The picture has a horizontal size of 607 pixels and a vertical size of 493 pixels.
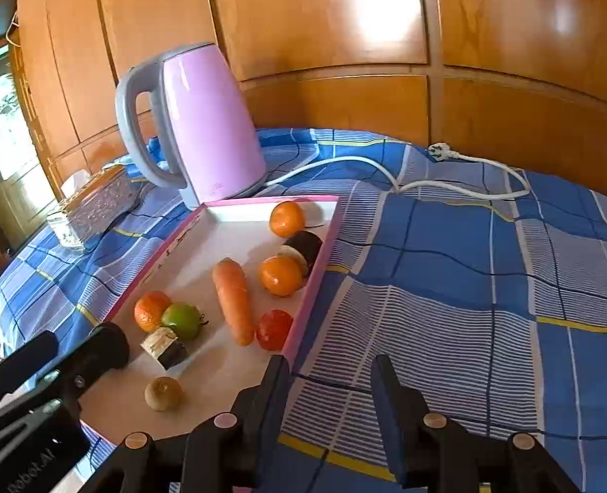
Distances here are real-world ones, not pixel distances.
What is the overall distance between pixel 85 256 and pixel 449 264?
21.94 inches

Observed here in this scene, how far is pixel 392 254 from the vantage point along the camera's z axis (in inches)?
11.26

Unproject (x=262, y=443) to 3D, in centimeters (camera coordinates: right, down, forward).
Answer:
(-1.2, 5.1, 6.7)

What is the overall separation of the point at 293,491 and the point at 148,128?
0.85 m

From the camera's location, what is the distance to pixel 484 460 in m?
0.05

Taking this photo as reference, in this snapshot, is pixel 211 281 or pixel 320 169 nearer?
pixel 211 281

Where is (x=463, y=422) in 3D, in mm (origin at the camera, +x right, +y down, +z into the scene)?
(99, 108, 145)

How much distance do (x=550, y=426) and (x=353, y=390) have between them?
0.14 metres

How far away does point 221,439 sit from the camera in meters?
0.07

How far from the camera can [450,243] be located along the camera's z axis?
28.3 cm

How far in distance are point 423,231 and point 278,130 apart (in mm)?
361

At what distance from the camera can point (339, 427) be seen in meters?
0.16

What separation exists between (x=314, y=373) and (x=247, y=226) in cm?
21.6

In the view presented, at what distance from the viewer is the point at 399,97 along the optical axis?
438mm

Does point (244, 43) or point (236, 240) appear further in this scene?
point (244, 43)

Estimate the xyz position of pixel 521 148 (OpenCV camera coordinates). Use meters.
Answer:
(0.351, -0.175, 0.386)

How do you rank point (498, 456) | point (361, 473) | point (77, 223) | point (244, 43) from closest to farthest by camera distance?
point (498, 456) → point (361, 473) → point (77, 223) → point (244, 43)

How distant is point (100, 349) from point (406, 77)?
0.53m

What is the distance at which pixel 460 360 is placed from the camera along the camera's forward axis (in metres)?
0.18

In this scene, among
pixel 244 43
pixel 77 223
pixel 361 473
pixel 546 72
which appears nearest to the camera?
pixel 361 473

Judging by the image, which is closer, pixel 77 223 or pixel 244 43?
pixel 77 223

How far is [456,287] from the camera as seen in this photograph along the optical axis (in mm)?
241

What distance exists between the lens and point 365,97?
463mm
